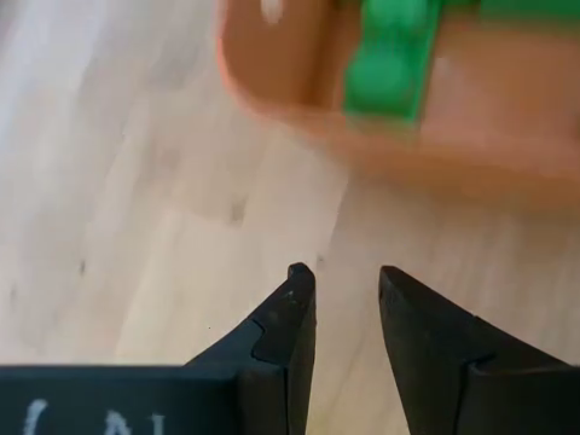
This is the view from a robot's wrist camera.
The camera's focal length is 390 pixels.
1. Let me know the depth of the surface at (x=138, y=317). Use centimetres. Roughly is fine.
20 cm
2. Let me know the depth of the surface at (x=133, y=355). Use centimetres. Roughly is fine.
20 cm
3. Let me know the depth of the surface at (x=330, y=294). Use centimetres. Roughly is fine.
17 cm
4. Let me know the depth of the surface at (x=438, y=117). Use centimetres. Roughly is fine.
17 cm
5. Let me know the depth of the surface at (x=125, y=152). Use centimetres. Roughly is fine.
23 cm
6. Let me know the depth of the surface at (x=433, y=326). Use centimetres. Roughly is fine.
7 cm
